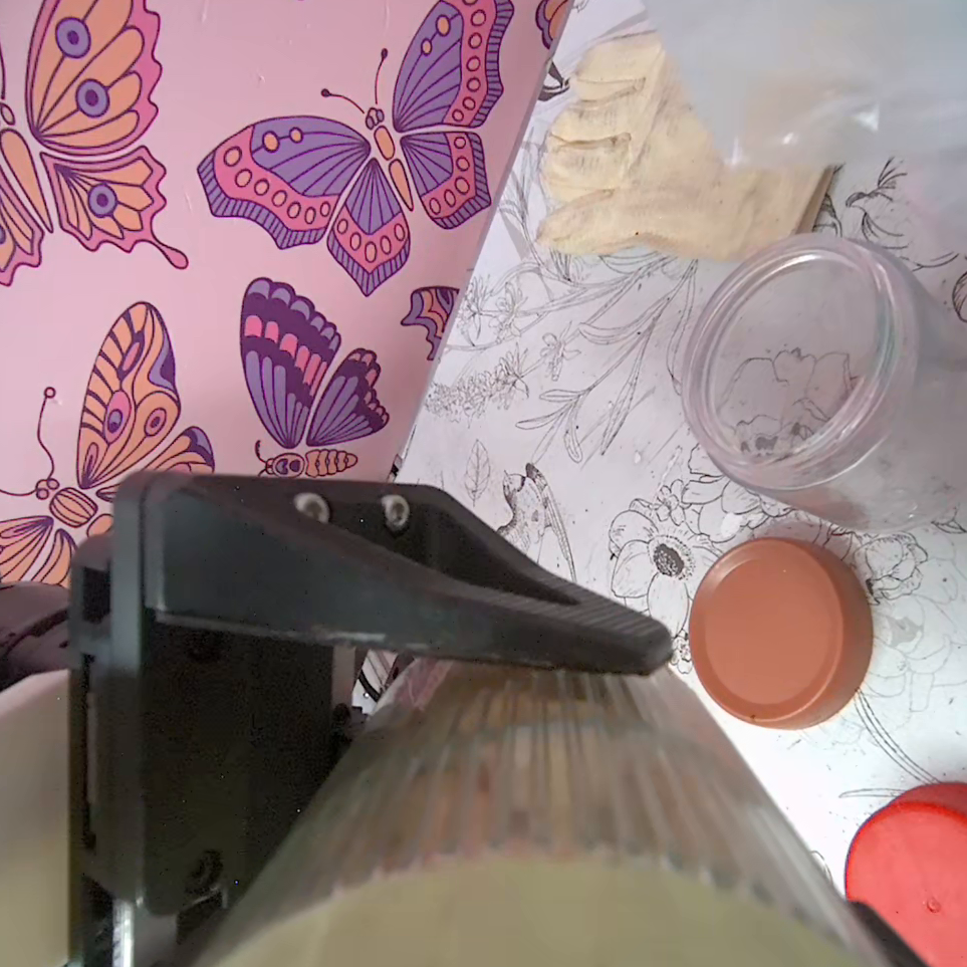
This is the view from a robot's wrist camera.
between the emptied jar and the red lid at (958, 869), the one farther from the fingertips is the red lid.
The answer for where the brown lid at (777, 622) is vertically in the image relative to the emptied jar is down.
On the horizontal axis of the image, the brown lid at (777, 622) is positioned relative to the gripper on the right.
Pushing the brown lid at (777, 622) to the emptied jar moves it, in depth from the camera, closer
